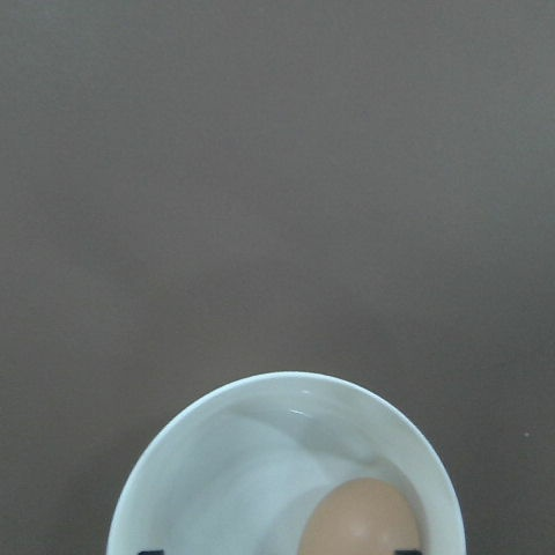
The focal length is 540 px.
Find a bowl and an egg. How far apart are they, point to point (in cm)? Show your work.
Bowl: pixel (217, 463), depth ≈ 21.6 cm
Egg: pixel (362, 522), depth ≈ 19.9 cm
Difference across the image ≈ 5.7 cm
Depth difference = 21.6 − 19.9 = 1.7 cm
Straight-line distance = √(difference across the image² + depth difference²) = √(5.7² + 1.7²) = 5.9 cm
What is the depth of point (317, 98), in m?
0.251
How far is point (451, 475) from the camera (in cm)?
23.1
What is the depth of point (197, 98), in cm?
24.5
